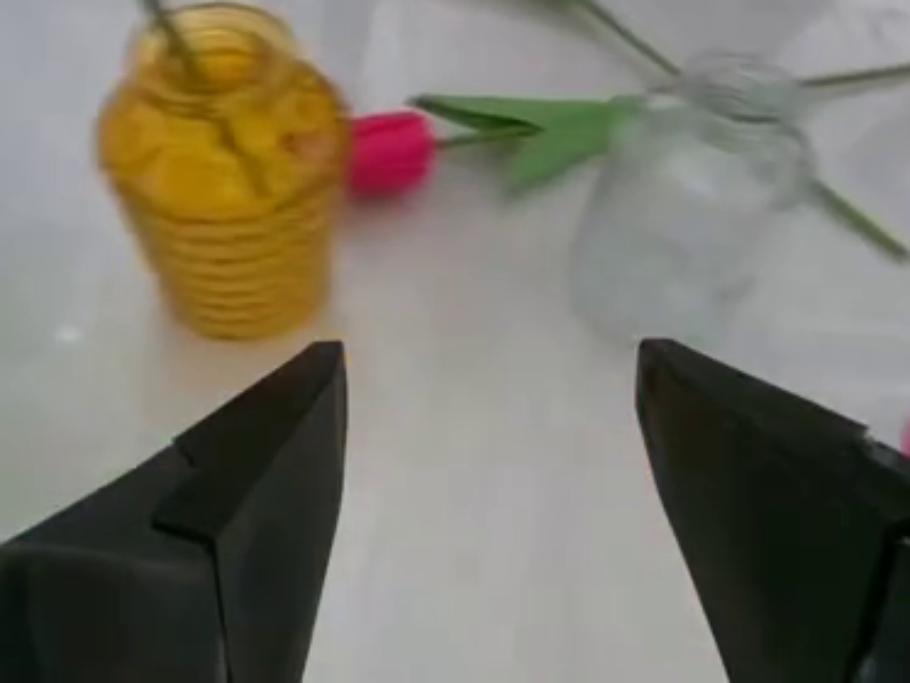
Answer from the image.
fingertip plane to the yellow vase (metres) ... 0.112
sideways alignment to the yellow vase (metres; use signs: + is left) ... +0.063
